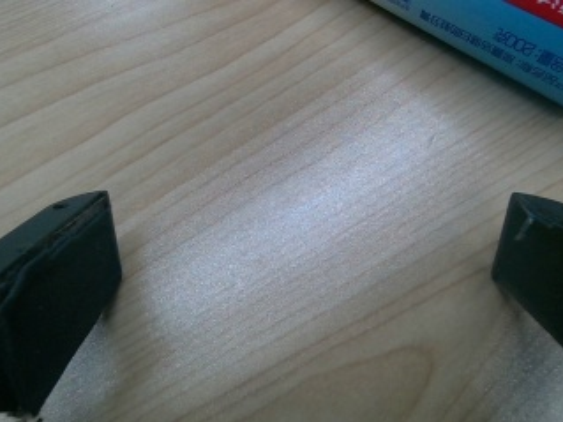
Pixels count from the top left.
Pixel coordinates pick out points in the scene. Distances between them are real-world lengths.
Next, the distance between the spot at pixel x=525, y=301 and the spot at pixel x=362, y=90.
7.6 centimeters

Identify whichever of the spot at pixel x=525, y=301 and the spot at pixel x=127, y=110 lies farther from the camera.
the spot at pixel x=127, y=110

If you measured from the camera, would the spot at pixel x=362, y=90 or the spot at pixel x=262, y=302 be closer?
the spot at pixel x=262, y=302

